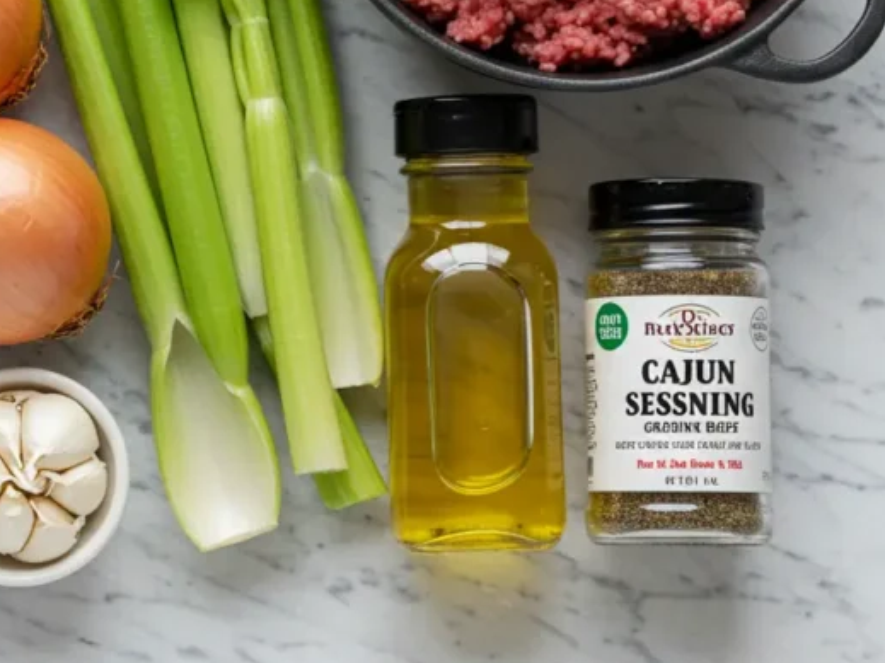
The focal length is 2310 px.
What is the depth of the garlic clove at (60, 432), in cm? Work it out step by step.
Edges: (21, 435), (98, 436)
Actual span ≈ 2.5 cm
Span in the image = sqrt((98 - 21)^2 + (436 - 435)^2) = 77 px
Distance = focal length * actual span / span in the image = 2310 * 2.5 / 77 = 75.0 cm
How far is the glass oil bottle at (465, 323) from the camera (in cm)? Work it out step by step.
Edges: (465, 94), (480, 550)
Actual span ≈ 15.0 cm
Span in the image = sqrt((480 - 465)^2 + (550 - 94)^2) = 456 px
Distance = focal length * actual span / span in the image = 2310 * 15.0 / 456 = 76.0 cm
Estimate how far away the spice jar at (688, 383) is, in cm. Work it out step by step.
Edges: (679, 178), (676, 542)
Actual span ≈ 11.6 cm
Span in the image = sqrt((679 - 676)^2 + (542 - 178)^2) = 364 px
Distance = focal length * actual span / span in the image = 2310 * 11.6 / 364 = 73.6 cm
